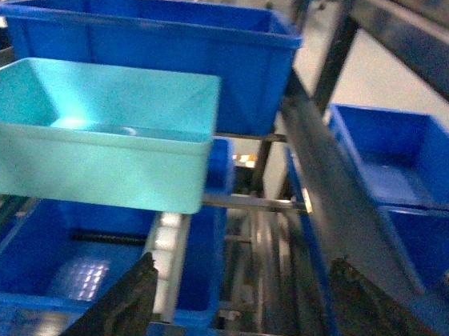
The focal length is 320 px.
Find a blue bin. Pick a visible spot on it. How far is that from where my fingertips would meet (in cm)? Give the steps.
Where the fingertips would meet: at (241, 263), depth ≈ 10.1 cm
Blue bin: at (210, 50), depth ≈ 51.0 cm
Ahead = object depth - fingertip depth = 51.0 - 10.1 = 40.9 cm
Right of the fingertips ≈ -1.3 cm
Down from the fingertips ≈ -24.7 cm
Straight-line distance = √(ahead² + right² + down²) = √(40.9² + (-1.3)² + (-24.7)²) = 47.8 cm
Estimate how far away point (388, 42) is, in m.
0.509
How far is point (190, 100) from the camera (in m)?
0.530
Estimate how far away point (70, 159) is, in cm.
34.7
